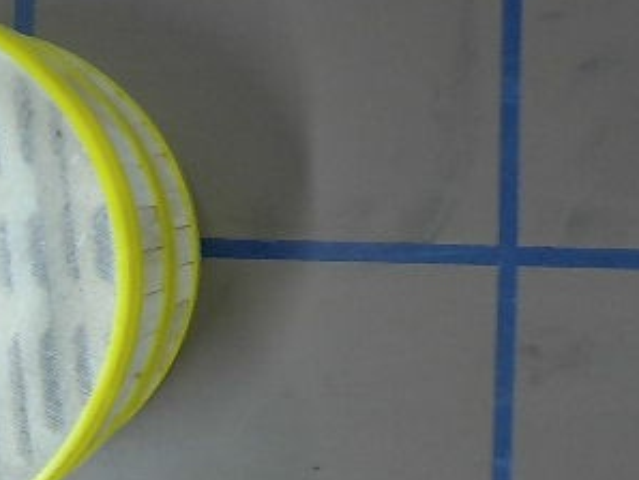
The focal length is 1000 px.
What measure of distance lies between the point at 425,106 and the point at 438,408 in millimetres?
151

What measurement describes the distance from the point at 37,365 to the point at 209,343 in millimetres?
105

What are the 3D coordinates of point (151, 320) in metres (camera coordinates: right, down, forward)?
(-0.069, 0.033, 0.412)

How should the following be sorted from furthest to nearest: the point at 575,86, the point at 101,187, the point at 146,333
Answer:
the point at 575,86 > the point at 146,333 > the point at 101,187

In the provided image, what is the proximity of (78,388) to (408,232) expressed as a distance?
0.579 ft

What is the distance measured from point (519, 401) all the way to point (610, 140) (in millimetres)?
138

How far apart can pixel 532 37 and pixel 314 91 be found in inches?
4.38

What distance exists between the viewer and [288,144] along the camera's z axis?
1.633 feet

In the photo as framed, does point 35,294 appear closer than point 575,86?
Yes

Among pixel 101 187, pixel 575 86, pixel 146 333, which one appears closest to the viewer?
pixel 101 187

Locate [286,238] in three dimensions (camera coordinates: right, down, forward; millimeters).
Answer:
(-17, -1, 500)

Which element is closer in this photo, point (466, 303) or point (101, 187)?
point (101, 187)

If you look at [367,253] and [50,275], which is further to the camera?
[367,253]

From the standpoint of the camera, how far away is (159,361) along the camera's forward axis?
45.5cm

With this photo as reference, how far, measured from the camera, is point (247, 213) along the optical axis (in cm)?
50.1

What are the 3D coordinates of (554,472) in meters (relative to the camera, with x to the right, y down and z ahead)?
(0.118, 0.117, 0.497)

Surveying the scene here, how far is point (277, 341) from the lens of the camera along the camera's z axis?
1.651ft

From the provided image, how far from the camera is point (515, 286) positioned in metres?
0.49

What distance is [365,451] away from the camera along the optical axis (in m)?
0.50

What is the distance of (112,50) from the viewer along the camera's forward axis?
0.50 m

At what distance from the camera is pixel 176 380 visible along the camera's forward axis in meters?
0.51

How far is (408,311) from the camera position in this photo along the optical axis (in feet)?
1.64

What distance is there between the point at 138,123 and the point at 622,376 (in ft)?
0.88
